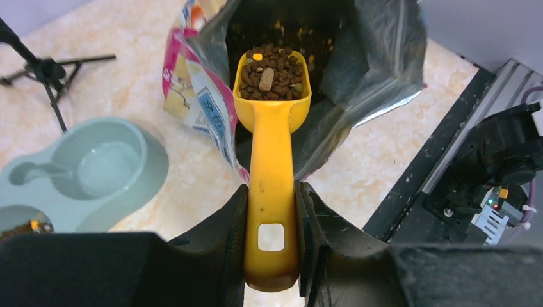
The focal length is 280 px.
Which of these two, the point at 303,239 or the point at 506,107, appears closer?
the point at 303,239

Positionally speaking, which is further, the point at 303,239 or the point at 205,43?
the point at 205,43

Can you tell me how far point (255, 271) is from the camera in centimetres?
10.3

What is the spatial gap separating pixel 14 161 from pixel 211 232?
1.463ft

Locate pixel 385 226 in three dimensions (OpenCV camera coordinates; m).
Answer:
(0.169, 0.113, 0.427)

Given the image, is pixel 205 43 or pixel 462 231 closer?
pixel 205 43

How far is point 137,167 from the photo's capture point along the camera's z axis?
0.423 m

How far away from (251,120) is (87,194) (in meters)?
0.343

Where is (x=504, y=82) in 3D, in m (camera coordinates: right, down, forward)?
(0.464, -0.144, 0.554)

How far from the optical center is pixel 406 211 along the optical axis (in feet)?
1.423

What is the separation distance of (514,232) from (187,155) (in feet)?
1.733

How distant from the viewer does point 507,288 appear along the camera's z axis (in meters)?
0.031

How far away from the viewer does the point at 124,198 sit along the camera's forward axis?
1.231 ft

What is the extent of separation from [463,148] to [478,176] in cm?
8.5

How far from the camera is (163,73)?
389 mm

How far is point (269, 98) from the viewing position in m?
0.210

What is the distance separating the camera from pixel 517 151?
326 millimetres

